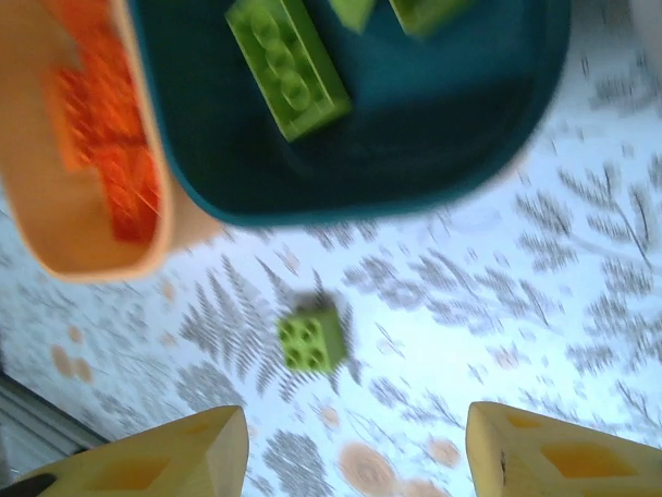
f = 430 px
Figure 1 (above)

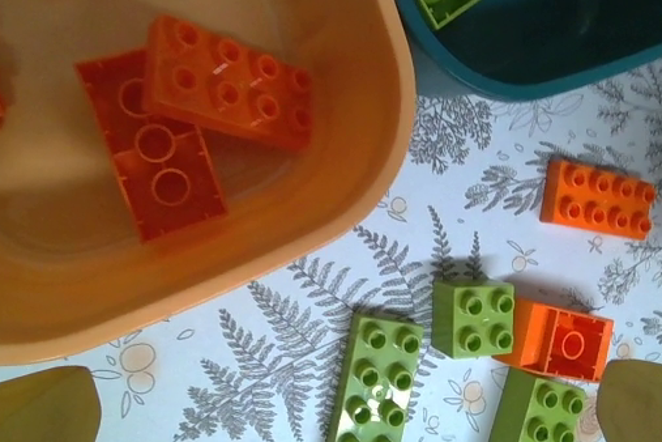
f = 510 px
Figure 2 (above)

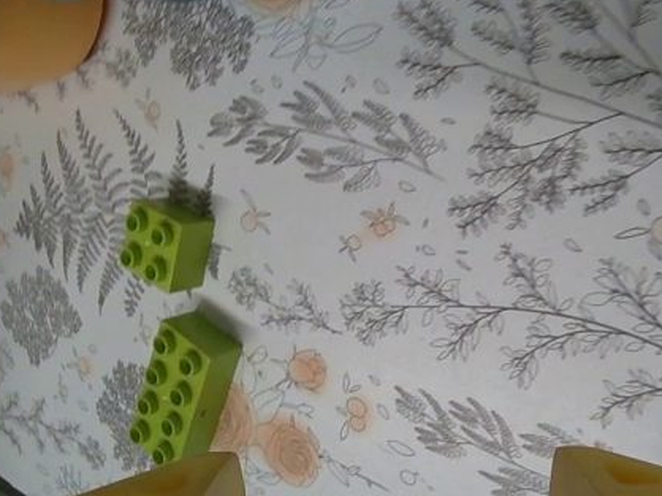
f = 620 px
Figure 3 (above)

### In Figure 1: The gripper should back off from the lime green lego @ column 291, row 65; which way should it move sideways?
right

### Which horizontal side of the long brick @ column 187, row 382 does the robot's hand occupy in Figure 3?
right

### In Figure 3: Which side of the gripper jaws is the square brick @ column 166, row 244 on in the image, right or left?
left

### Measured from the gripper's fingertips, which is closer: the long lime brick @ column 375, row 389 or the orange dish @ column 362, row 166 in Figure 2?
the orange dish

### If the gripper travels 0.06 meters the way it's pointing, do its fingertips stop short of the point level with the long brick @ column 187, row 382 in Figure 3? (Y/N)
Y

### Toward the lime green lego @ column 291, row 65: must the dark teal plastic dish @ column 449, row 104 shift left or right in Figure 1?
left

